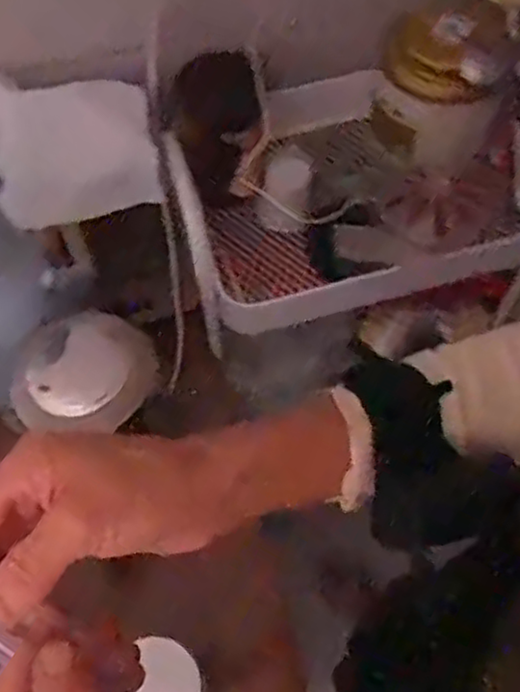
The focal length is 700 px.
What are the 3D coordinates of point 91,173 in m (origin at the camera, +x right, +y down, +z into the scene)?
(-0.201, -0.206, 0.833)

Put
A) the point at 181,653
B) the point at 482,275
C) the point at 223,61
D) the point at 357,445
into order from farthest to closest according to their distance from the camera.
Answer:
1. the point at 482,275
2. the point at 223,61
3. the point at 181,653
4. the point at 357,445

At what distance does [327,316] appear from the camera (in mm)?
813

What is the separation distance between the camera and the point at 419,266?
81.1 cm

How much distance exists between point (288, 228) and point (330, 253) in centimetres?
6.5

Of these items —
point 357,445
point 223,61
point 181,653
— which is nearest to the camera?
point 357,445

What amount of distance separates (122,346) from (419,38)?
0.45m

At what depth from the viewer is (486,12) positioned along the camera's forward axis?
69.8 centimetres

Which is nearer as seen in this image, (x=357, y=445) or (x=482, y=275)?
(x=357, y=445)

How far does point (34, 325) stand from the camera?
610 mm

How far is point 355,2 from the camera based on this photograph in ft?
2.33

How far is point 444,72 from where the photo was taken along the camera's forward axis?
0.78 meters

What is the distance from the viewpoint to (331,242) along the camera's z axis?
824 mm

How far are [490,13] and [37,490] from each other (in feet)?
2.11

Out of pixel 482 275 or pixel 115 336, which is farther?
pixel 482 275

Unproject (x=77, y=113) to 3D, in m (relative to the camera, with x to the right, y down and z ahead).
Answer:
(-0.207, -0.264, 0.788)

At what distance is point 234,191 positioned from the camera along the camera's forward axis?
0.86m

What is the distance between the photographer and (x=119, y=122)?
795mm

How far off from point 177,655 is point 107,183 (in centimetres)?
53.3

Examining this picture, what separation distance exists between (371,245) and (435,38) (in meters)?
0.22

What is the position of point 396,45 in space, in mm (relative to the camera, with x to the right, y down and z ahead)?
(145, -321, 761)

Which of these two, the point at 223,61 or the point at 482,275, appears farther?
the point at 482,275

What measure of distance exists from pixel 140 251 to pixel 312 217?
201 mm
